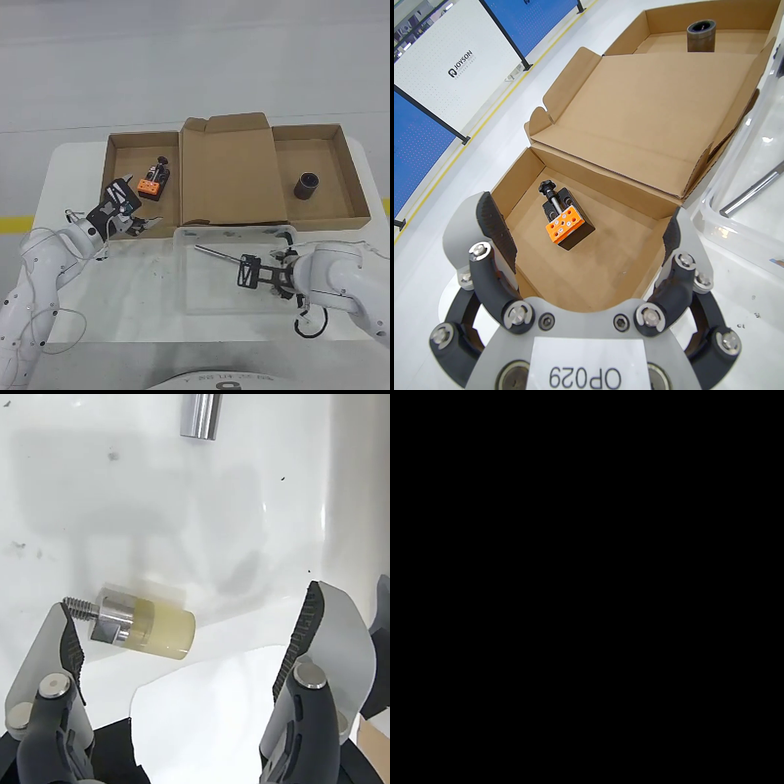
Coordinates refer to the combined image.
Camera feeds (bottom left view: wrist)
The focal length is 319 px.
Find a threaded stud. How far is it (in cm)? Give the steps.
Pixel: (138, 629)
Edges: (122, 646), (134, 595)
Size in pixels = sqrt((134 - 122)^2 + (646 - 595)^2) = 52 px
True size ≈ 2.4 cm
Distance from the camera = focal length * true size / size in pixels = 319 * 2.4 / 52 = 14.7 cm
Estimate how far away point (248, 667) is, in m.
0.195
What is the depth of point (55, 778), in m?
0.064
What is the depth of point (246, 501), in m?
0.144
